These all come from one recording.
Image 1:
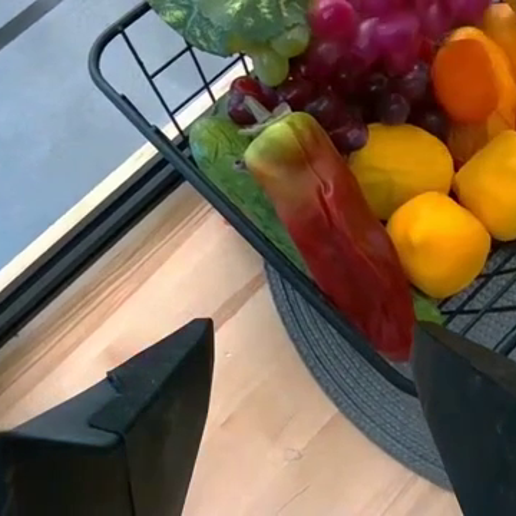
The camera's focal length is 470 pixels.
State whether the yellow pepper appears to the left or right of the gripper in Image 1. right
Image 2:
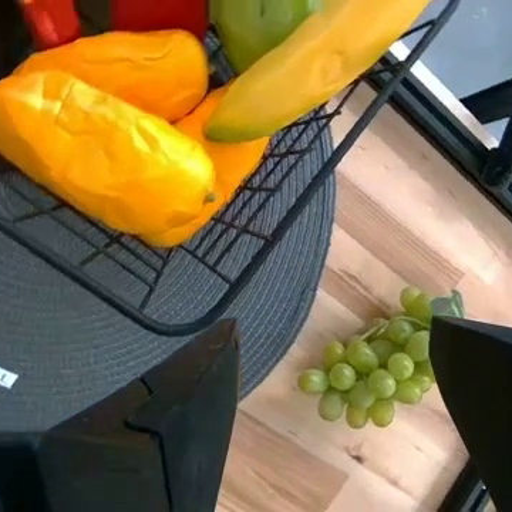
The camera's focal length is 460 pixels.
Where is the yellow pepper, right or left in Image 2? left
